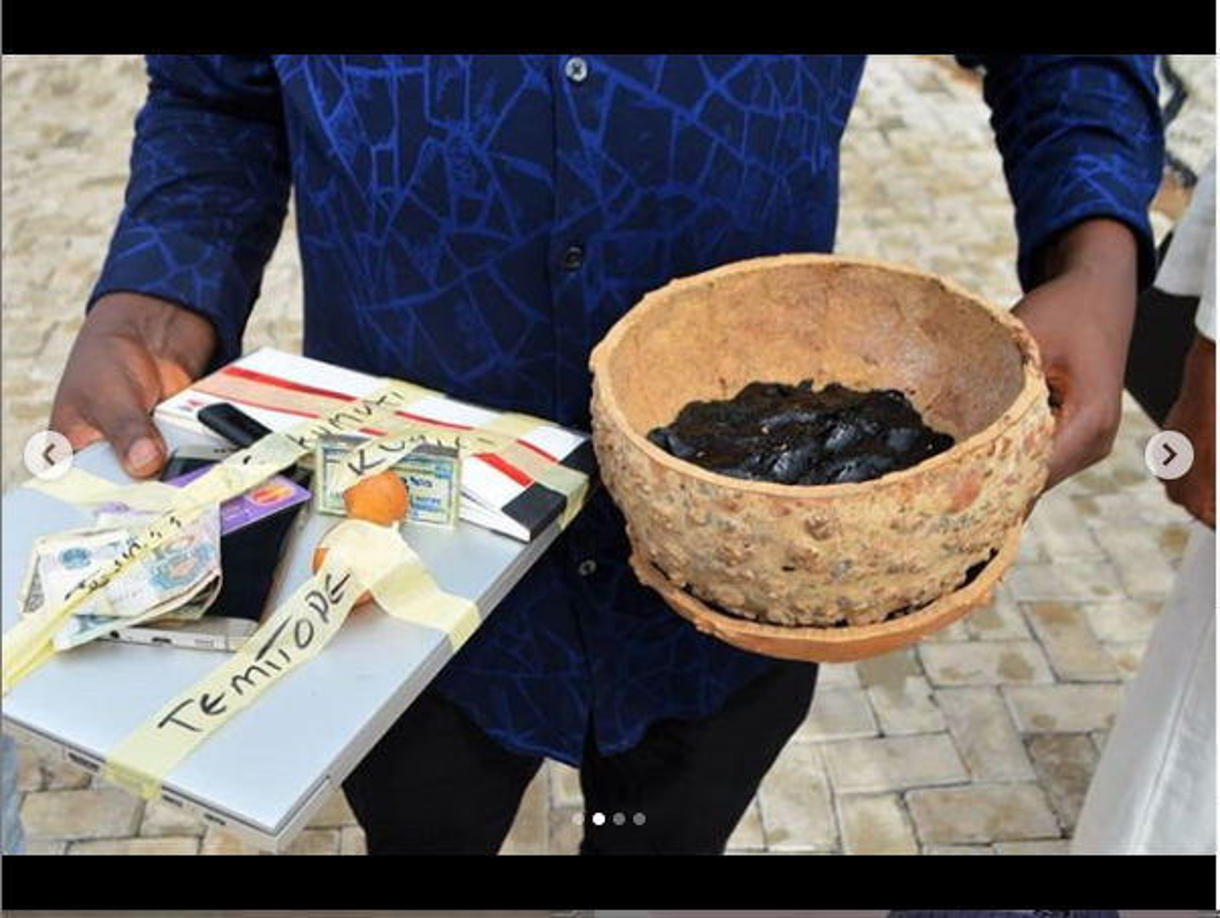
For a 1 metre opening, is the man in blue patterned shirt located at (514,322) narrow enough? Write 1 for yes and 0 for no.
=> 1
I need the width of the clay bowl located at (822,522). [meters] No need to be exact. Reply in plain English.
=> Close to 0.22 metres.
